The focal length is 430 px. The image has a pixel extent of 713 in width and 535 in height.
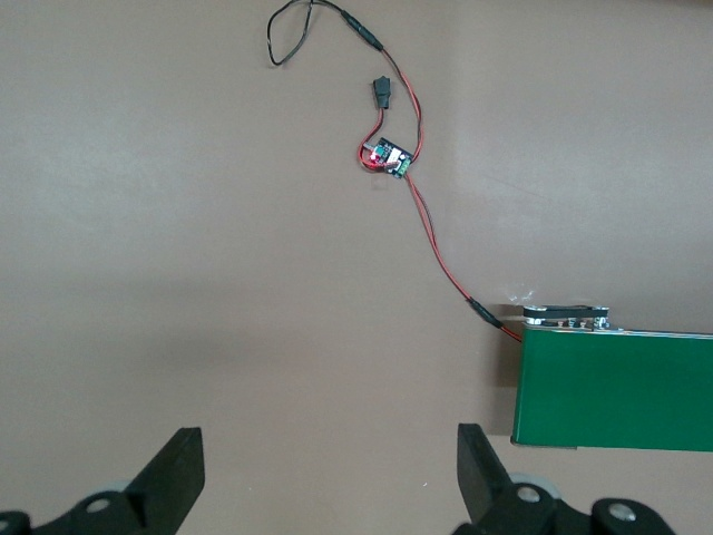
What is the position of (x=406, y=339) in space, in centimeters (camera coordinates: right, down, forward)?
(6.4, 9.3, 59.9)

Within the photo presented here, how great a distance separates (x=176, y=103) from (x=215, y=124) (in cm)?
5.6

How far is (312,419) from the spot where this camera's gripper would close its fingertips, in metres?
0.471

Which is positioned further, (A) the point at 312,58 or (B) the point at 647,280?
(B) the point at 647,280

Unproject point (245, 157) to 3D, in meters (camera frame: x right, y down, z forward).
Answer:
(-0.150, -0.151, 0.567)

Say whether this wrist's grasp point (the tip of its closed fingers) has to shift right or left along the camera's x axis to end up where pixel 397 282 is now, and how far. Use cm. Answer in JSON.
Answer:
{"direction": "right", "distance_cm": 6.1}

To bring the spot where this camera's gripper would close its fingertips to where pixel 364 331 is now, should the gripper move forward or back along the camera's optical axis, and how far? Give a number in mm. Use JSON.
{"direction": "forward", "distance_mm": 432}

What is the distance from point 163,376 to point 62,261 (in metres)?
0.204

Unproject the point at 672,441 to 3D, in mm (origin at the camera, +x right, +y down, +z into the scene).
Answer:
(397, 216, 545)

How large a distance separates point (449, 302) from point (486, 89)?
0.286 m

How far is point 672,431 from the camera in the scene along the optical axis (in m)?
0.543

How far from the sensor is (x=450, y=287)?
59.2cm

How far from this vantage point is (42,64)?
547 millimetres

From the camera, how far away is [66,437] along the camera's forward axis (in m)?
0.603

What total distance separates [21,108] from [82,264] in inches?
8.35

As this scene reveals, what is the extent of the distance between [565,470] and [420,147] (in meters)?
0.509

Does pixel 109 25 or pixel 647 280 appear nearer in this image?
pixel 109 25

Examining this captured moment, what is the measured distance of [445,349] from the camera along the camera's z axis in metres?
0.602

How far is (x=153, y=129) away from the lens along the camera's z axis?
560 millimetres

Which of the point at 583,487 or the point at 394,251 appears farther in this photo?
the point at 583,487

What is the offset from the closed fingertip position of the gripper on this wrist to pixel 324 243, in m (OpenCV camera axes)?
(-0.037, -0.101, 0.417)

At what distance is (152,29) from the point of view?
21.49 inches

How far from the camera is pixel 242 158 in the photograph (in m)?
0.567

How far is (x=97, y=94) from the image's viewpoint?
55.3 cm

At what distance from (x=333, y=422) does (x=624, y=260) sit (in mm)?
464
